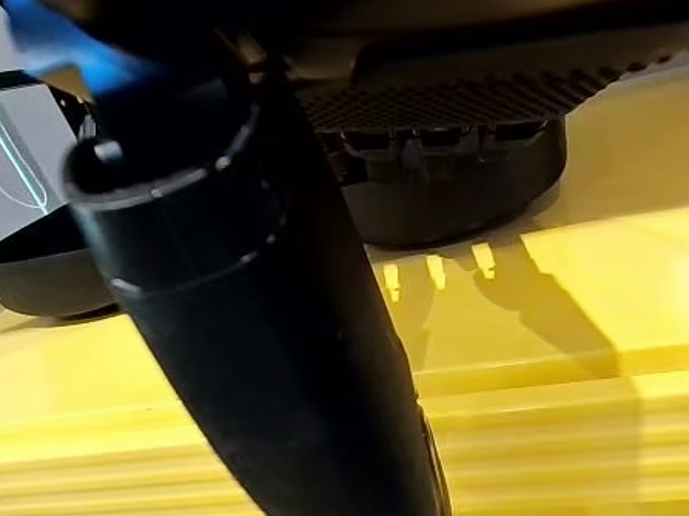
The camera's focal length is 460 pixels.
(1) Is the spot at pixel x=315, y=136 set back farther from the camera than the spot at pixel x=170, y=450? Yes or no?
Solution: no
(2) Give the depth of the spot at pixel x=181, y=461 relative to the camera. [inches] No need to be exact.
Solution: about 6 inches
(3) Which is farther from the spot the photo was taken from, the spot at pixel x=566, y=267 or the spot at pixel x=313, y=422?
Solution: the spot at pixel x=566, y=267
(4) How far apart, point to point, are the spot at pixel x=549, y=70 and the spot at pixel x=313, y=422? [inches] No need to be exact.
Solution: about 2 inches
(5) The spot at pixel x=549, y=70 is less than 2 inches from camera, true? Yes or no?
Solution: no
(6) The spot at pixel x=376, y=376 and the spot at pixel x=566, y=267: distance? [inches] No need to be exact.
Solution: about 5 inches
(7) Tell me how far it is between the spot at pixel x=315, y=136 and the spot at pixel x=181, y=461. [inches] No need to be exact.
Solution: about 5 inches
